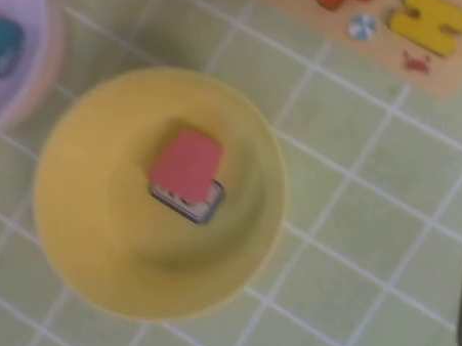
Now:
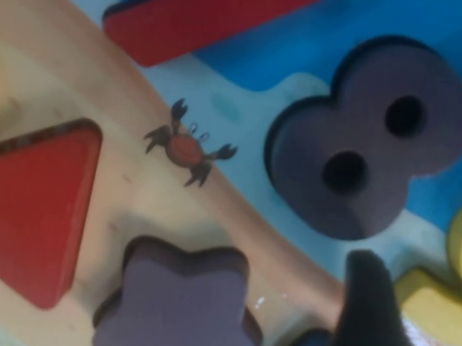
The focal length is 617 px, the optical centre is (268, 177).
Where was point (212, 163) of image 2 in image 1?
out of view
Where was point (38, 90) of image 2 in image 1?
out of view
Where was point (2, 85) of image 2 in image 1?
out of view
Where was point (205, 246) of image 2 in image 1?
out of view
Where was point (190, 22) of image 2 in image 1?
out of view
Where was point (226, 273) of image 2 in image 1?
out of view
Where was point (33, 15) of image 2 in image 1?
out of view
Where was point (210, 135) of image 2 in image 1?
out of view
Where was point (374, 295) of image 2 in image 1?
on the gripper
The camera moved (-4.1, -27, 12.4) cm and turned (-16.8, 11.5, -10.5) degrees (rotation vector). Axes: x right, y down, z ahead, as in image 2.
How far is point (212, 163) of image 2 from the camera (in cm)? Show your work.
Match in image 1: out of view, so can't triangulate
Depth: about 12.2 cm
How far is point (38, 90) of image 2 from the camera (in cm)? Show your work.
Match in image 1: out of view, so can't triangulate
Depth: about 11.7 cm
